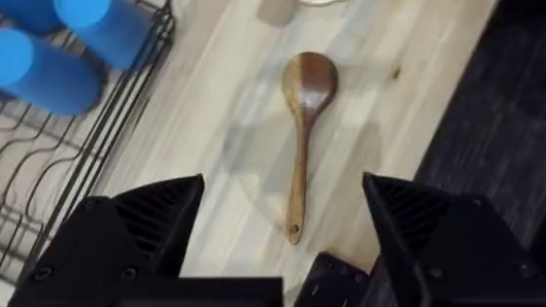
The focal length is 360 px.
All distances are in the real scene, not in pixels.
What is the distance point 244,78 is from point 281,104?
58mm

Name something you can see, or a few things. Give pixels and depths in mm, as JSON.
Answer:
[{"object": "rack", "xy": [50, 162], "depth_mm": 444}]

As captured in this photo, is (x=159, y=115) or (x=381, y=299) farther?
(x=381, y=299)

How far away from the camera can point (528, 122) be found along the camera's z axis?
1.259 m

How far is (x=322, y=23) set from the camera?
0.455 meters

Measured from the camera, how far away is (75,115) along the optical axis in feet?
1.415

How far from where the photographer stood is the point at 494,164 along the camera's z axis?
1.254 meters

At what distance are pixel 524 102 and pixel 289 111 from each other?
1.205 metres

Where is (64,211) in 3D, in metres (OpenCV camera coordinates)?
(-0.259, 0.072, 0.446)

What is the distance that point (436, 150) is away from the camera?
125.4cm

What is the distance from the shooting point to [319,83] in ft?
1.438

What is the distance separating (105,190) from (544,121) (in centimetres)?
144.3

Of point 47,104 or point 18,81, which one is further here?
point 47,104

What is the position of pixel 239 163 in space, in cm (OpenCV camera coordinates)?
(-4.2, 1.3, 44.9)

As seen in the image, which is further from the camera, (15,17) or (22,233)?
(22,233)

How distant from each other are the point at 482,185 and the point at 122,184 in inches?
48.48

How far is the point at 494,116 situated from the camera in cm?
126.0

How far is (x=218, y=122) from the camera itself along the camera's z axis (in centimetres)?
44.9
